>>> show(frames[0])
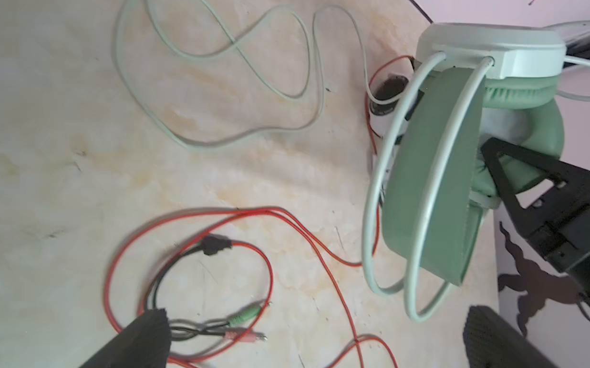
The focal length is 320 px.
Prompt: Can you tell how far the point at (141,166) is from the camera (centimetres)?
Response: 28.6

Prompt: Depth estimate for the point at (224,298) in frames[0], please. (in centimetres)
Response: 32.5

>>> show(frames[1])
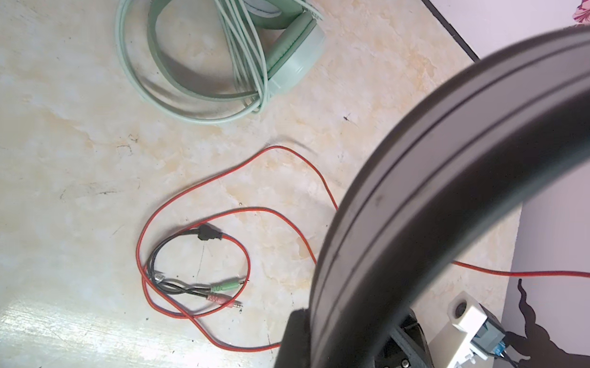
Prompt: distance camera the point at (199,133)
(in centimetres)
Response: 39.1

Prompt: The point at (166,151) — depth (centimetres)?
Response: 37.5

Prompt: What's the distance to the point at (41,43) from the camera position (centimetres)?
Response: 31.5

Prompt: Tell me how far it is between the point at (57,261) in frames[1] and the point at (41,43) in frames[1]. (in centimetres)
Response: 19.9

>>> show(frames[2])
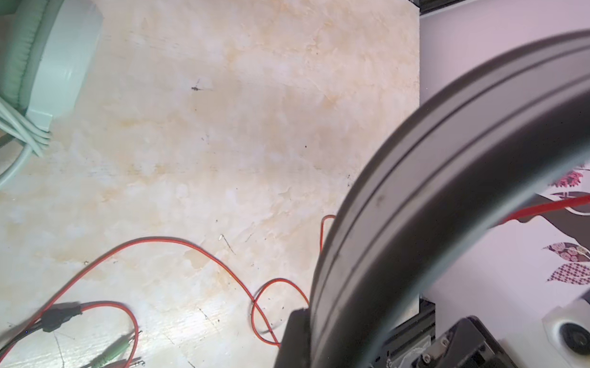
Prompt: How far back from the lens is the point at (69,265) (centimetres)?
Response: 33.0

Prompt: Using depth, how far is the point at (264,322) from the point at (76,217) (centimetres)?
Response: 27.9

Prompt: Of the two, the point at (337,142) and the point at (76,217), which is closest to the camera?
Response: point at (76,217)

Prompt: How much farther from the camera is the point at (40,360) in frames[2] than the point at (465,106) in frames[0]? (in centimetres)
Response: 16.0

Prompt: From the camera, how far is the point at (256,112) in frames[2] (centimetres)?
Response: 45.5

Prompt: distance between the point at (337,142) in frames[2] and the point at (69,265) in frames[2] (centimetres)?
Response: 40.7

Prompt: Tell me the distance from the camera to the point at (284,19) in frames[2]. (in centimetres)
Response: 47.7

